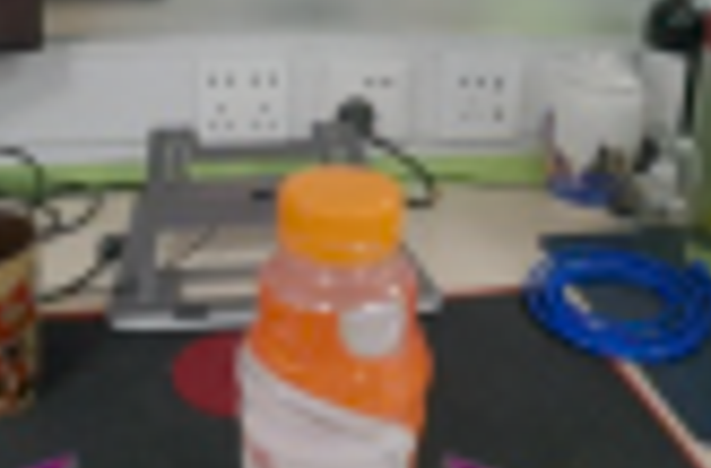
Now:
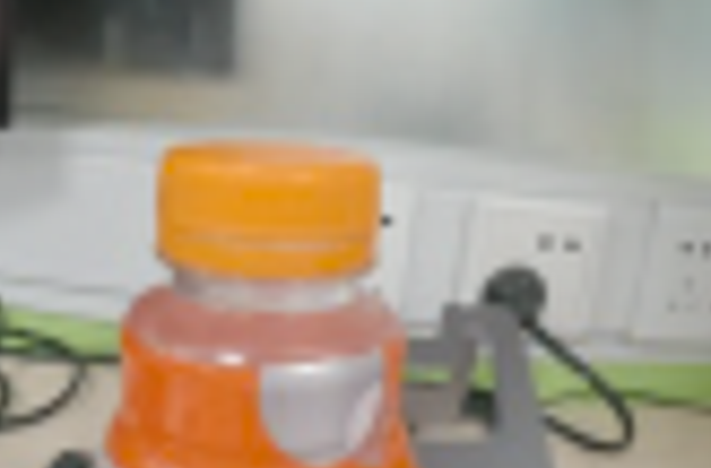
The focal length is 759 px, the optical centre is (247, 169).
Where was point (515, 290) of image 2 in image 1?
[357, 113]
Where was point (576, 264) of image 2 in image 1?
[392, 94]
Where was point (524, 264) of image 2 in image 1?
[360, 96]
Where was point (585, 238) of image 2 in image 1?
[396, 78]
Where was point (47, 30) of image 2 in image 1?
out of view
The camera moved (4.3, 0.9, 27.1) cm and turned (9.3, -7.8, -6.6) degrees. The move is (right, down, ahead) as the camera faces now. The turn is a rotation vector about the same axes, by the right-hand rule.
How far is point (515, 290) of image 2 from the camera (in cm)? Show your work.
In image 1: (357, 113)
Lens distortion: too large to triangulate
Depth: about 38.8 cm
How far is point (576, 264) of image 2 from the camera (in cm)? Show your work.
In image 1: (392, 94)
Lens distortion: too large to triangulate
Depth: about 40.0 cm
